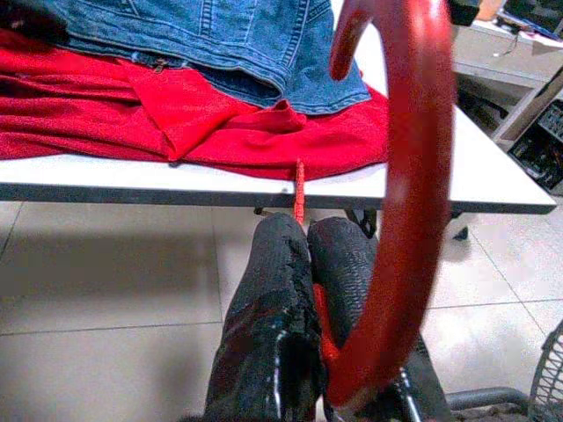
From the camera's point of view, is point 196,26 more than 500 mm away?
no

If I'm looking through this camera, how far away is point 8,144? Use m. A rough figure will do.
0.21 m

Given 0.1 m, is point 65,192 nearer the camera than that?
no

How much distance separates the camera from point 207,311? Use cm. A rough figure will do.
93 cm

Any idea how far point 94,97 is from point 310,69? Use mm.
195 mm

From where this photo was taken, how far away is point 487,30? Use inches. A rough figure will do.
39 in

